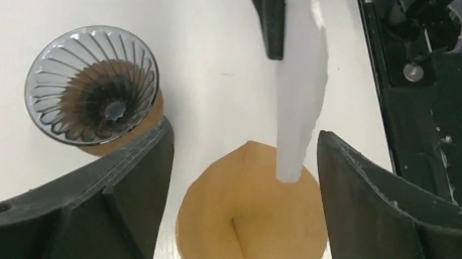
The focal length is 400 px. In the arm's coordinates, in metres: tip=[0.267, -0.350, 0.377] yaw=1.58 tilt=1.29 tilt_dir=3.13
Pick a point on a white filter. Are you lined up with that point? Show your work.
White filter: pixel (295, 108)
Going straight down, the gripper lands at: (235, 201)
Error right in the image ~ 0.023 m
Error up in the image ~ 0.018 m
Image right, in the arm's axes = (cos(yaw), sin(yaw)) = (cos(1.58), sin(1.58)) = (-0.009, 1.000)
Image up, in the arm's axes = (-sin(yaw), cos(yaw)) = (-1.000, -0.009)
Move = error right * image right + error up * image up = 0.023 * (-0.009, 1.000) + 0.018 * (-1.000, -0.009) = (-0.018, 0.023) m
Target = tip + move = (0.267, -0.350) + (-0.018, 0.023) = (0.249, -0.327) m
Length of the move = sqrt((-0.018)**2 + 0.023**2) = 0.029 m
Lined up (within 0.02 m)? 0.029 >= 0.02, so no
